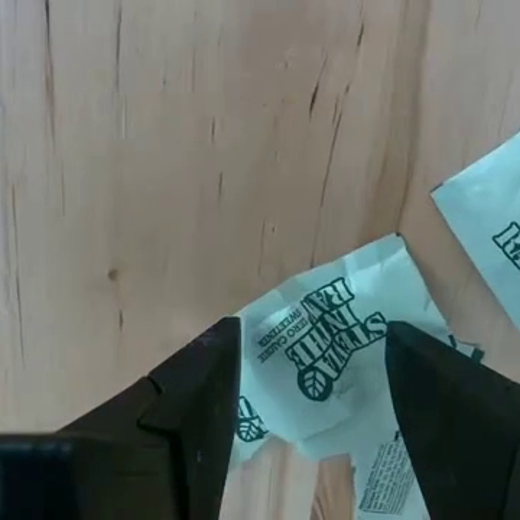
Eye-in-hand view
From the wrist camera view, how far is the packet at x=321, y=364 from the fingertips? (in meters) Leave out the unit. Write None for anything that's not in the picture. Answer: 0.015
